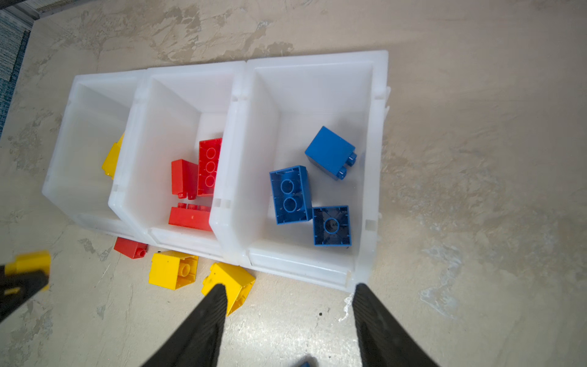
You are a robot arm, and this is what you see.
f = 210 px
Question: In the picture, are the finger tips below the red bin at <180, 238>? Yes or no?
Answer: Yes.

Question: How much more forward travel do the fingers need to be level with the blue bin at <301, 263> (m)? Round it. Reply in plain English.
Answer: The approach depth from the fingertips to the blue bin at <301, 263> is about 0.07 metres.

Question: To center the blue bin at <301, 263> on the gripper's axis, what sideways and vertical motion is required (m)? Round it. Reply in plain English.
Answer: To center the blue bin at <301, 263> on the tool axis, the gripper moves 0.01 metres to the right and 0.05 metres down.

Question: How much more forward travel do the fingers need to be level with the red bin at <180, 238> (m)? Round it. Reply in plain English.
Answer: The approach depth from the fingertips to the red bin at <180, 238> is about 0.11 metres.

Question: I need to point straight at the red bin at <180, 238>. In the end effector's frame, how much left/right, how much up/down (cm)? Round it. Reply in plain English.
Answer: The sideways and vertical offset from the gripper's axis to the red bin at <180, 238> is 12 centimetres to the left and 6 centimetres down.

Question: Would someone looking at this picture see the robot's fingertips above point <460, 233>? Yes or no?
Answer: No.

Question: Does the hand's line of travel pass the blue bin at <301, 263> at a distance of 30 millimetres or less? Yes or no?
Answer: No

